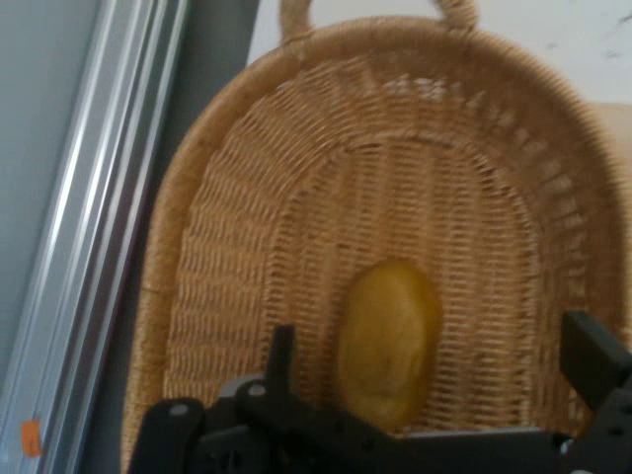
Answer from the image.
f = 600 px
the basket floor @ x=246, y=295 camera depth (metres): 0.379
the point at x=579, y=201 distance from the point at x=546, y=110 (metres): 0.051
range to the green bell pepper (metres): Not visible
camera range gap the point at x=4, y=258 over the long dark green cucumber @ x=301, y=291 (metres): Not in view
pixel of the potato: x=387, y=340
